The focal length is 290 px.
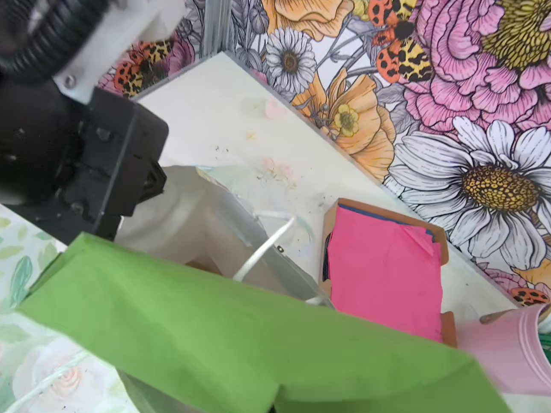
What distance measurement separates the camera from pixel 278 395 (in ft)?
0.244

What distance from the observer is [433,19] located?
0.464 metres

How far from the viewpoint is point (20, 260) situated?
38.4 cm

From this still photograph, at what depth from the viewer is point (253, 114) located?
25.00 inches

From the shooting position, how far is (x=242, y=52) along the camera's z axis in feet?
2.359

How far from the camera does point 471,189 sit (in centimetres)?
55.3

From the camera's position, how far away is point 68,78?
0.392 ft

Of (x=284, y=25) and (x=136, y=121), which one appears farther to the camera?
(x=284, y=25)

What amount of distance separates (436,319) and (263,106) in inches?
19.86

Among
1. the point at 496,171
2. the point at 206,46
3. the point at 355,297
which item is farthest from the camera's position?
the point at 206,46

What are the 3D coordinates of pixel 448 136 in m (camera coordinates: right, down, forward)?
(0.290, -0.108, 0.531)

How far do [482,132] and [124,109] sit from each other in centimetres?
54.4

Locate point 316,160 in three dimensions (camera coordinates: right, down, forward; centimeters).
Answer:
(8.1, -8.4, 62.0)

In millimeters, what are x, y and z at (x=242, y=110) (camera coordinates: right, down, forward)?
(-75, -188, 631)

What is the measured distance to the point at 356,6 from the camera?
0.516 meters

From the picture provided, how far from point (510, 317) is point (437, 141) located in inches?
11.21

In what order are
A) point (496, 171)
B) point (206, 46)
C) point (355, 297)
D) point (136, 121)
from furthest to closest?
point (206, 46) → point (496, 171) → point (355, 297) → point (136, 121)

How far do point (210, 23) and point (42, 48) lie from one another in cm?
69.6

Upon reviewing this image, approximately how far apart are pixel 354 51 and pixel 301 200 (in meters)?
0.262

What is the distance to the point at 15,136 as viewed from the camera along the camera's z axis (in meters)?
0.100

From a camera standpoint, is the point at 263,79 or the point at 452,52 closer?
the point at 452,52

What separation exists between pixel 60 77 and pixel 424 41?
1.684 ft
